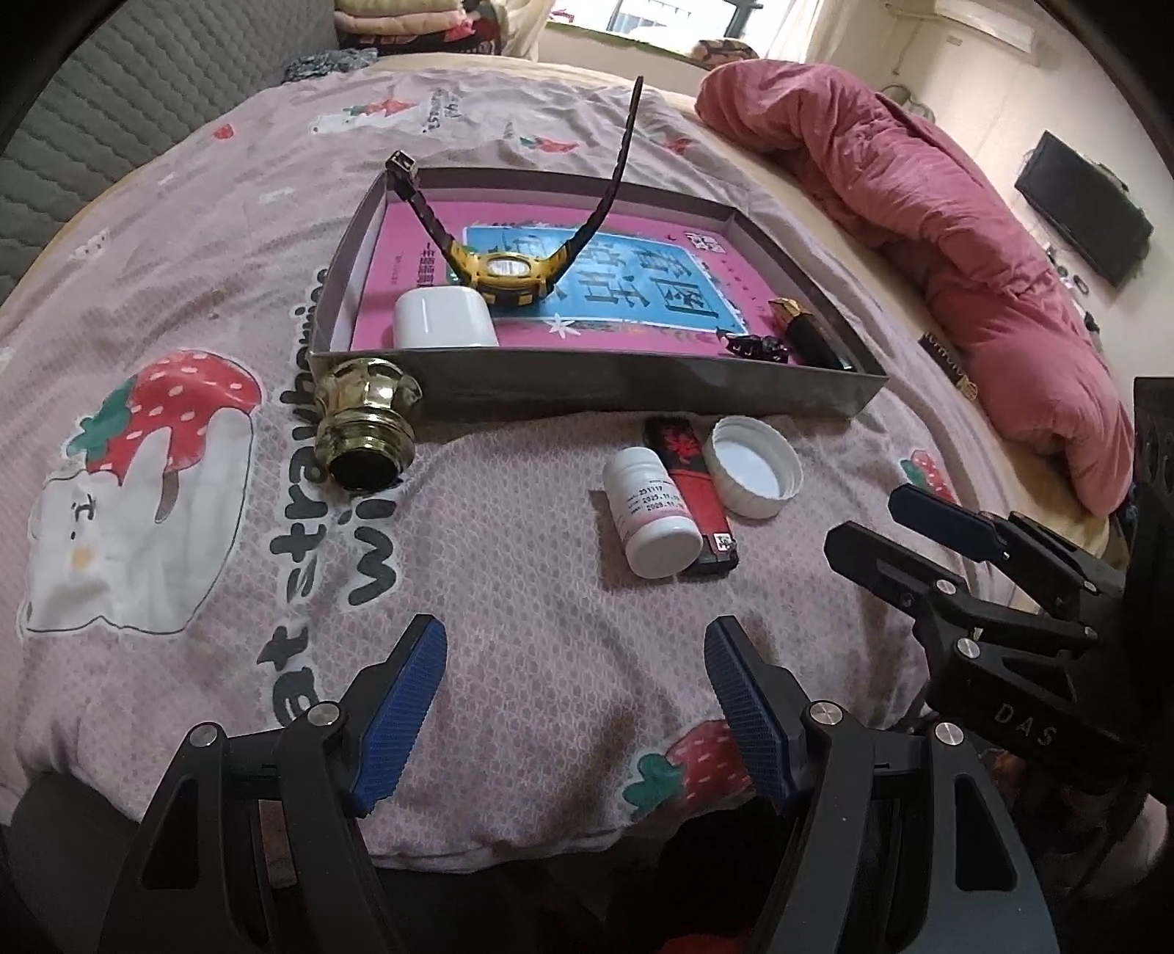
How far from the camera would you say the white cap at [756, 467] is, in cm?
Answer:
21.0 centimeters
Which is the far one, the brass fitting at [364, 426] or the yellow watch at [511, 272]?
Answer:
The yellow watch
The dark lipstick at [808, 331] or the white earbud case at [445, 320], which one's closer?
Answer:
The white earbud case
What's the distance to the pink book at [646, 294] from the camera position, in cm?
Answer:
25.1 centimeters
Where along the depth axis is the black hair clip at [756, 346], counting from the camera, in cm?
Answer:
22.8 centimeters
